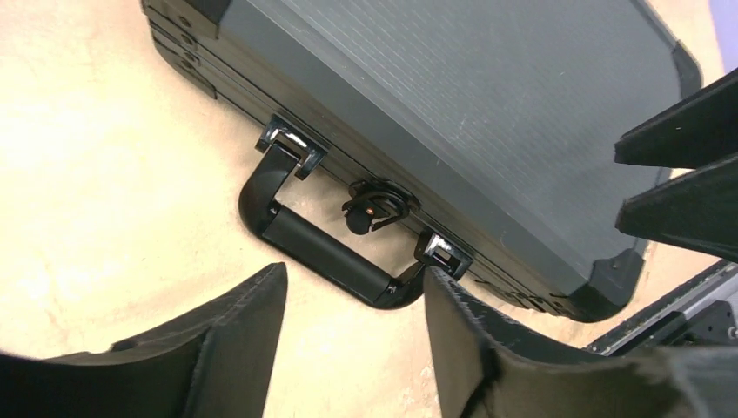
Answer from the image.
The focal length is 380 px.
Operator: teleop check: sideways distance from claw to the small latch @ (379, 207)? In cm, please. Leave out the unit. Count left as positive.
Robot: -1.0
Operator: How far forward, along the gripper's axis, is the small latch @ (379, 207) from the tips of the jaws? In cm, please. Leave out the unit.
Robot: 7.1
